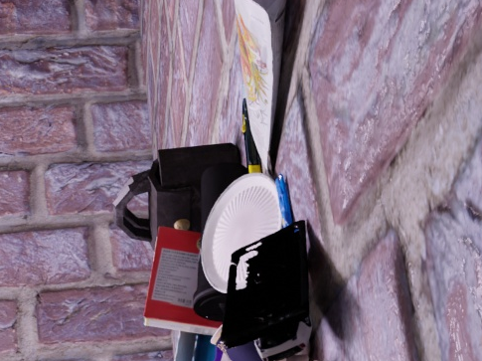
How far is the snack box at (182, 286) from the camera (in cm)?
130.6
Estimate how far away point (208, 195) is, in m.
1.204
